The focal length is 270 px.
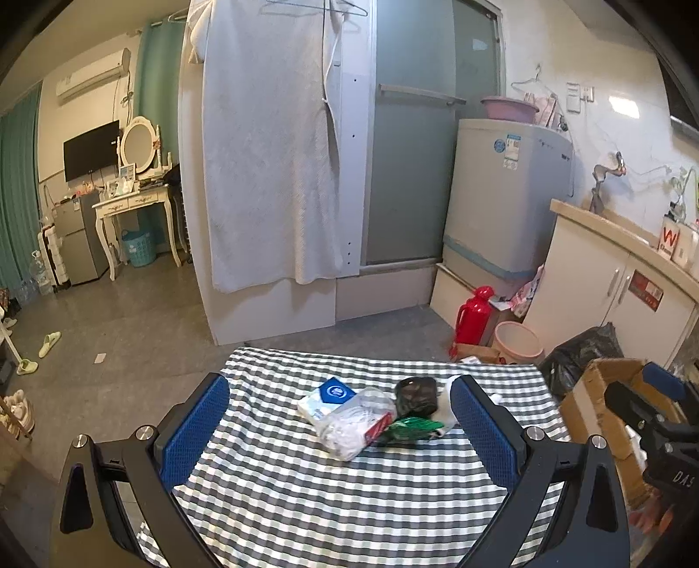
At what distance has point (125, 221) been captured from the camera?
6.288 feet

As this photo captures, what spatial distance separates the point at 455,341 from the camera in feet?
3.724

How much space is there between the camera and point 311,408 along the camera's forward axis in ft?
1.110

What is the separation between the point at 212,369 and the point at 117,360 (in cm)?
62.5

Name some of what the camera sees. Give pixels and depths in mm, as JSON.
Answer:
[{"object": "blue label", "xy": [325, 398], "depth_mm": 353}, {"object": "checked table", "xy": [331, 493], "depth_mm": 250}, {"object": "green packet", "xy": [410, 428], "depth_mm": 271}, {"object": "dark pouch", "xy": [416, 395], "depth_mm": 314}]

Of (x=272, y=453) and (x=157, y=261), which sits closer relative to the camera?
(x=272, y=453)

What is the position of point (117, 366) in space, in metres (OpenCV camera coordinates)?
(-1.149, 0.346, 1.012)

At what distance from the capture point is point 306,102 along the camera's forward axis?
2.476 feet

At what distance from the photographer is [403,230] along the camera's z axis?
1.270m

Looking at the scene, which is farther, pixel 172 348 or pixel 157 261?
pixel 157 261

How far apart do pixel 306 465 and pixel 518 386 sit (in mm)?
363

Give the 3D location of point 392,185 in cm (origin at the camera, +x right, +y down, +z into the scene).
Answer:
(24.4, -51.8, 113.2)

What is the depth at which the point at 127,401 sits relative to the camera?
0.855 m

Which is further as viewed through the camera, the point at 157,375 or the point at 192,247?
the point at 157,375

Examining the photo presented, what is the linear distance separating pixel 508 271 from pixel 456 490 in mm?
986

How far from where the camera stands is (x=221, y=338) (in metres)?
1.184

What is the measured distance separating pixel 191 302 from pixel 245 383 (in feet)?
4.608

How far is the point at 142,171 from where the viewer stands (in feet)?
5.578
